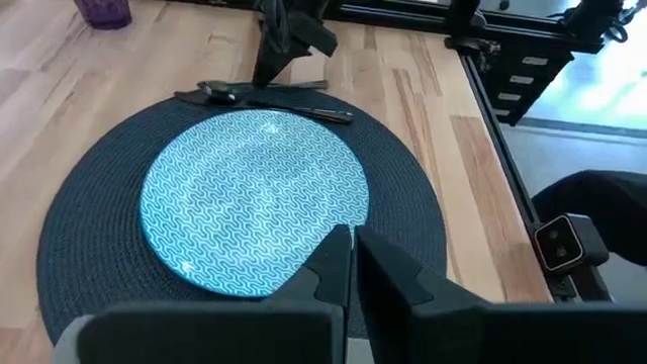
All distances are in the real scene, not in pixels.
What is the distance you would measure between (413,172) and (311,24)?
0.643 ft

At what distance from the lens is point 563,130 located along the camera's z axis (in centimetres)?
184.1

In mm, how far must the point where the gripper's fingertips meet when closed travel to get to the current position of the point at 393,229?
230

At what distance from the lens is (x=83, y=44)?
456mm

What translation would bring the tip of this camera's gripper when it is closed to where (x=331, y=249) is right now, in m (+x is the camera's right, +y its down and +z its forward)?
(-0.009, -0.003, -0.026)

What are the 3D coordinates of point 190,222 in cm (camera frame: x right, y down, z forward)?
(-12.1, 3.4, 29.2)

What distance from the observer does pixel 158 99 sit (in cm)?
41.0

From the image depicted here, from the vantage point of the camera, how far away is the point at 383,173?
0.374 metres

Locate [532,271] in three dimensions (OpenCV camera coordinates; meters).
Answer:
(0.210, 0.088, 0.330)

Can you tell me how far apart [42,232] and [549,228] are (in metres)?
0.482

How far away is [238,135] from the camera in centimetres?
36.0

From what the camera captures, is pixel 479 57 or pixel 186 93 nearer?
pixel 186 93

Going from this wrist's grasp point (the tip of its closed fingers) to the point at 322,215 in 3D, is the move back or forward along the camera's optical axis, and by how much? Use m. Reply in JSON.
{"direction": "forward", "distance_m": 0.201}

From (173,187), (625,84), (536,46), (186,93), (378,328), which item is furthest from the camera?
(625,84)

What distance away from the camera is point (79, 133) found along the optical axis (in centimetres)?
36.2

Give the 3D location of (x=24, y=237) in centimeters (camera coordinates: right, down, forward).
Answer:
(-26.7, 4.6, 28.7)

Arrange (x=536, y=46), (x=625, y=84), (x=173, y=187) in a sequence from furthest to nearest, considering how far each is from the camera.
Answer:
(x=625, y=84), (x=536, y=46), (x=173, y=187)

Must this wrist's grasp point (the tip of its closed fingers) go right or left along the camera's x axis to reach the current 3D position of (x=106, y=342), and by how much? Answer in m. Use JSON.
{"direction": "left", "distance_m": 0.033}

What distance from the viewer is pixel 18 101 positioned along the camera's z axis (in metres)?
0.379

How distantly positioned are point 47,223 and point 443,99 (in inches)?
19.39

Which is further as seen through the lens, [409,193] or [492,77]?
[492,77]

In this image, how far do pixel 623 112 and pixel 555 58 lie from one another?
199.2 cm

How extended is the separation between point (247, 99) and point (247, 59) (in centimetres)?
9.7

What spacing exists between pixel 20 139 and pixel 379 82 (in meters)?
0.443

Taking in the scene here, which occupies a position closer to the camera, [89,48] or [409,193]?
[409,193]

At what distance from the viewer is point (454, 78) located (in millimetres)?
517

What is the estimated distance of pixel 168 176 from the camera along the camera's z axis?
0.316 m
